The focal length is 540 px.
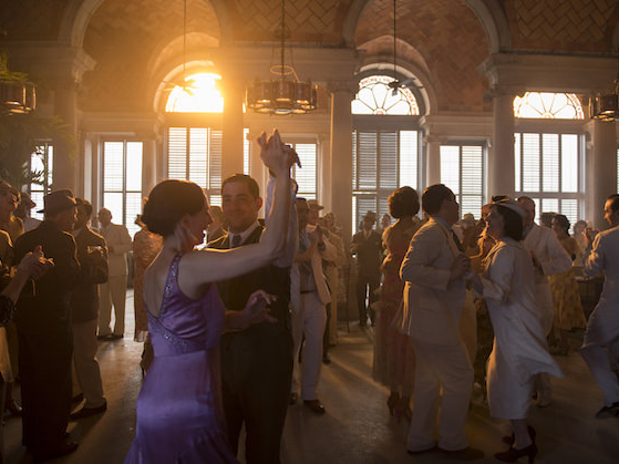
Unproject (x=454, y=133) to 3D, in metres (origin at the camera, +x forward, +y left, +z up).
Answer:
(15.58, -4.23, 2.87)

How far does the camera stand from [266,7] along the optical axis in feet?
30.5

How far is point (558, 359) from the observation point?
6093 millimetres

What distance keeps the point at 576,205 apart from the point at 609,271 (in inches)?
540

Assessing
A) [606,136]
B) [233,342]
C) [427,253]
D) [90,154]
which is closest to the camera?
[233,342]

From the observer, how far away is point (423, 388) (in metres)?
3.44

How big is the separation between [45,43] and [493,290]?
928 cm

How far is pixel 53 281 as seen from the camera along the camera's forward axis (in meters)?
3.46

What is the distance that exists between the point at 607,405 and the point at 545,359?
145cm

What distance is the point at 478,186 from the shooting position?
1630 cm

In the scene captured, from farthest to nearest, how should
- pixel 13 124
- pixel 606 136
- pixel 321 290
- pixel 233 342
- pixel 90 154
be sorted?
pixel 90 154 > pixel 606 136 > pixel 13 124 > pixel 321 290 > pixel 233 342

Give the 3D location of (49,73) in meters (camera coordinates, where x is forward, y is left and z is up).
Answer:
(9.57, 4.60, 2.80)

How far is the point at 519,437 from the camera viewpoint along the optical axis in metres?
3.22

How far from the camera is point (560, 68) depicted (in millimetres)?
9626

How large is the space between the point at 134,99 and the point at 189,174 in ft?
8.88

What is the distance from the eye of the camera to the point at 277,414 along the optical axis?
222 centimetres

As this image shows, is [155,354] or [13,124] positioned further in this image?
[13,124]

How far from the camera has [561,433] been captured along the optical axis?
382 cm

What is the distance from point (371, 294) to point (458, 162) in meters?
10.0

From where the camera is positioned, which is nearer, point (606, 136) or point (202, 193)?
point (202, 193)

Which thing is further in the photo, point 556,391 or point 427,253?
point 556,391

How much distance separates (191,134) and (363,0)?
7998 millimetres

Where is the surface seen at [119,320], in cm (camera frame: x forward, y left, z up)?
(735, 259, -121)
